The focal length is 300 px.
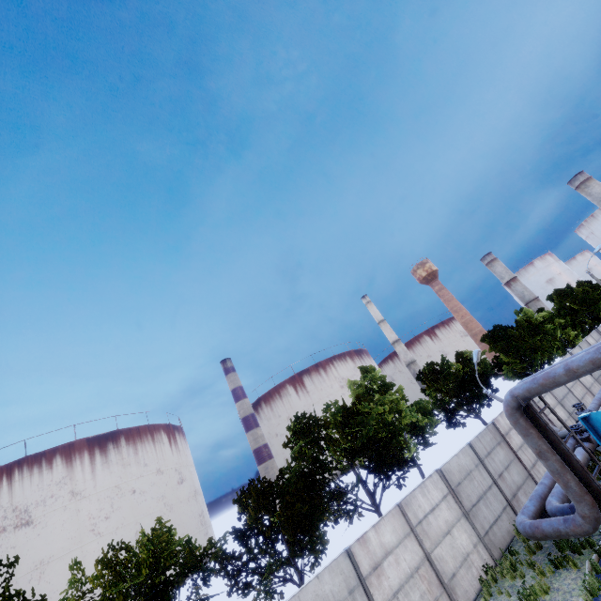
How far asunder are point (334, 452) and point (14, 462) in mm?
68562

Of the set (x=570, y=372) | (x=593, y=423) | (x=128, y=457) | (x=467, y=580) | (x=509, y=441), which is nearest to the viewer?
(x=570, y=372)

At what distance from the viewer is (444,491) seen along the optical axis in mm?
13109

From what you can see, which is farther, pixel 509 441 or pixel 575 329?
pixel 575 329

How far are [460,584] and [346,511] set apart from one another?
18.7 ft

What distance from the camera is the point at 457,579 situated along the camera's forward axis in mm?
11031

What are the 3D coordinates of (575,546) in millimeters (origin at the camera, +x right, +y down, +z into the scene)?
(9498, 8491, 10391)

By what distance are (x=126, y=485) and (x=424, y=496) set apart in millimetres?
66544

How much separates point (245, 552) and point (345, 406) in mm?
7762

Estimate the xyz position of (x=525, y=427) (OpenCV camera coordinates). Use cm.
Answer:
(782, 443, 1045)

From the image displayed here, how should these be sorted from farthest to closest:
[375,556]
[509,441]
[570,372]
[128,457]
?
[128,457], [509,441], [375,556], [570,372]

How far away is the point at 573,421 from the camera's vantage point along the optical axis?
2078 centimetres

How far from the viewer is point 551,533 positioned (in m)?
10.2

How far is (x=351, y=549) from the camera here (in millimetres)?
10211

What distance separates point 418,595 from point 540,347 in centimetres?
2822

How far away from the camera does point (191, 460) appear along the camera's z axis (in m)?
78.9

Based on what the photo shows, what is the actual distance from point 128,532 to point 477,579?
65462mm

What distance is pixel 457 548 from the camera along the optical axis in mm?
11758

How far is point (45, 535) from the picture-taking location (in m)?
49.1

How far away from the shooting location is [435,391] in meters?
26.1

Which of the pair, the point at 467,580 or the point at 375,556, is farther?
the point at 467,580

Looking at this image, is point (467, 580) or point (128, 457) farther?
point (128, 457)

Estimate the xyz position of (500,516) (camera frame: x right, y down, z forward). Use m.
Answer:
(9.00, 9.67, 13.48)
